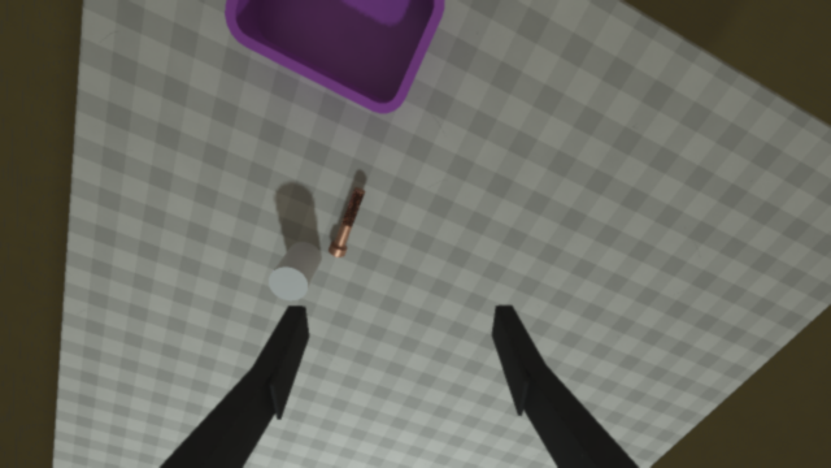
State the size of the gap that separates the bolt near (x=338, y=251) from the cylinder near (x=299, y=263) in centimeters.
0.9
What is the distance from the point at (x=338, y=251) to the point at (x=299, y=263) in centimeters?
2.8
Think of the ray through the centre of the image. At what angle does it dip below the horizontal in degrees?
66
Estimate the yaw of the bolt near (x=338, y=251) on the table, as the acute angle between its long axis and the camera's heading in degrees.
23
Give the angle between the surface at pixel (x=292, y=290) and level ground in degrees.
0
